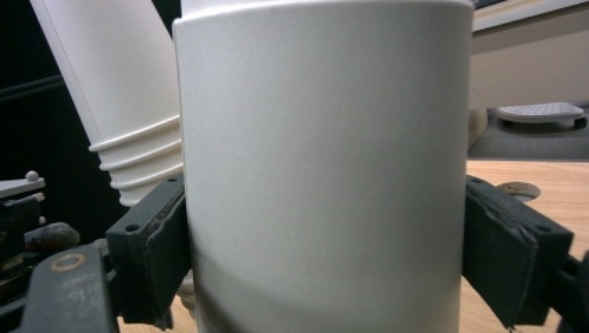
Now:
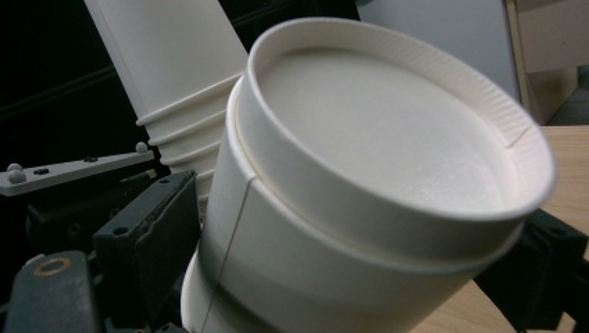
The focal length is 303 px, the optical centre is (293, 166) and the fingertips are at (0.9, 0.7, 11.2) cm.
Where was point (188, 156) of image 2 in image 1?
[143, 180]
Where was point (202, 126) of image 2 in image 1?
[156, 155]
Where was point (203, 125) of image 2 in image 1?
[158, 153]
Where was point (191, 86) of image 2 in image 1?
[145, 120]
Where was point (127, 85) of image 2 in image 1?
[82, 114]
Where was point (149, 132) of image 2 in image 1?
[102, 158]
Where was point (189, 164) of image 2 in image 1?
[141, 187]
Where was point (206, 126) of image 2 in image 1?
[160, 155]
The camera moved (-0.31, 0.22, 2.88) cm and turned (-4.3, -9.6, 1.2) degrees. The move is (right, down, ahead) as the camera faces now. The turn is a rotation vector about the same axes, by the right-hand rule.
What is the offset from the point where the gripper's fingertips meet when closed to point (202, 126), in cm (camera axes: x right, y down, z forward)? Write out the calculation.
Same point in image 1: (156, 155)
Lens distortion: small, but the parallax is too slight for a reliable depth
Depth by eye ≈ 16.8 cm
Right of the camera = (x - centre x) · depth / focal length = (202 - 293) · 16.8 / 303 = -5.0 cm
Down from the camera = (y - centre y) · depth / focal length = (126 - 166) · 16.8 / 303 = -2.2 cm
Offset = (right, down, depth) - fingertips = (-5.0, -2.2, 16.8) - (0.9, 0.7, 11.2) = (-5.9, -2.9, 5.6) cm
Between the fingers? no
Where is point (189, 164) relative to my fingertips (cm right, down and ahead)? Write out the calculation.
Same point in image 1: (141, 187)
Lens distortion: small, but the parallax is too slight for a reliable depth
Depth by eye ≈ 17.8 cm
Right of the camera = (x - centre x) · depth / focal length = (189 - 293) · 17.8 / 303 = -6.1 cm
Down from the camera = (y - centre y) · depth / focal length = (164 - 166) · 17.8 / 303 = -0.1 cm
Offset = (right, down, depth) - fingertips = (-6.1, -0.1, 17.8) - (0.9, 0.7, 11.2) = (-7.0, -0.8, 6.6) cm
Between the fingers? no
